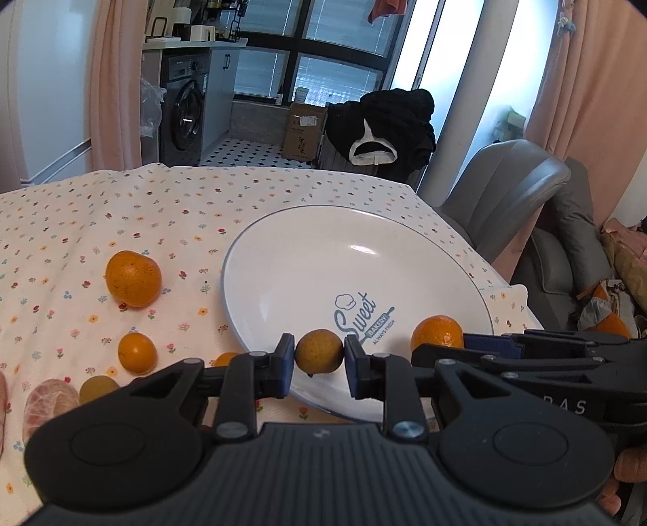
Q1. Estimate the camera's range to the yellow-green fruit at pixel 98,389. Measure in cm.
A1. 12.4

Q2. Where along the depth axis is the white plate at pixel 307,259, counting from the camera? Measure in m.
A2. 0.259

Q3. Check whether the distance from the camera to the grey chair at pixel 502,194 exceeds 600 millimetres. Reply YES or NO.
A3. YES

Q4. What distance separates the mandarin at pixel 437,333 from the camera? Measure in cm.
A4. 17.7

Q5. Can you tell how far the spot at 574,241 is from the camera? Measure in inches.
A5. 37.1

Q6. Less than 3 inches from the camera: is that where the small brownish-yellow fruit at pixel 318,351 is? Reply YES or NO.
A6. NO

